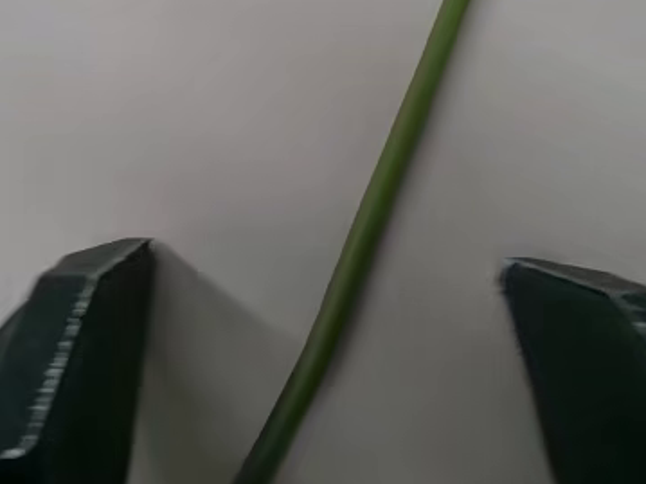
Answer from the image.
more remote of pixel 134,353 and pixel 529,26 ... Pixel 529,26.
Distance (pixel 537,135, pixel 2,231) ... 7.9 cm.
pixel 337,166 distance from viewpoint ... 10.2 cm.
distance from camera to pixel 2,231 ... 10.1 cm.
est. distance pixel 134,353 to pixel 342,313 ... 2.9 cm.
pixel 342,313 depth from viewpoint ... 9.9 cm.
